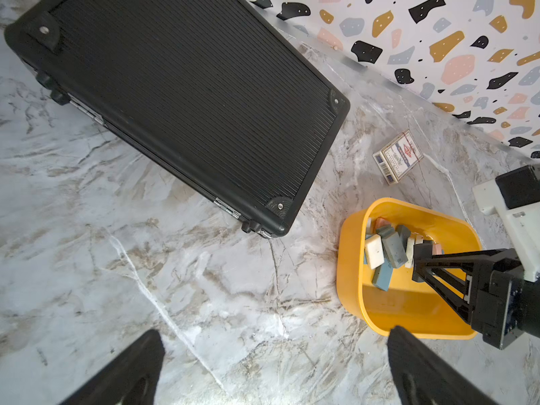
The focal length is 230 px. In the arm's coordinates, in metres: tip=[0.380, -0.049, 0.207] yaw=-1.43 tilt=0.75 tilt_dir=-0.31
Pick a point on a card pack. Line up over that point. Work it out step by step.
Card pack: pixel (398, 156)
Where the gripper would land: (214, 286)
Offset right in the picture ≈ 0.292 m
Offset up in the picture ≈ 0.188 m
Picture right, in the arm's axes = (cos(yaw), sin(yaw)) = (cos(-1.43), sin(-1.43)) = (0.140, -0.990)
Picture up, in the arm's axes = (-sin(yaw), cos(yaw)) = (0.990, 0.140)
Move = offset right × picture right + offset up × picture up = 0.292 × (0.140, -0.990) + 0.188 × (0.990, 0.140) = (0.227, -0.263) m
Goal = tip + move = (0.380, -0.049) + (0.227, -0.263) = (0.607, -0.312) m
Length of the move = √(0.227² + (-0.263)²) = 0.347 m
Lined up already (within 0.02 m)? 0.347 ≥ 0.02, so no
